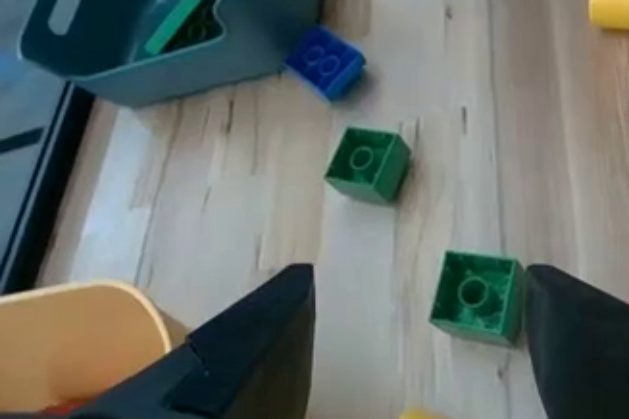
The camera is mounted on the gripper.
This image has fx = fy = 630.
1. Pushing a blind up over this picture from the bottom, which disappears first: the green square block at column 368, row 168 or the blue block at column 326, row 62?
the green square block
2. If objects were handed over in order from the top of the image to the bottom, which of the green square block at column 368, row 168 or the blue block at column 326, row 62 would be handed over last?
the green square block
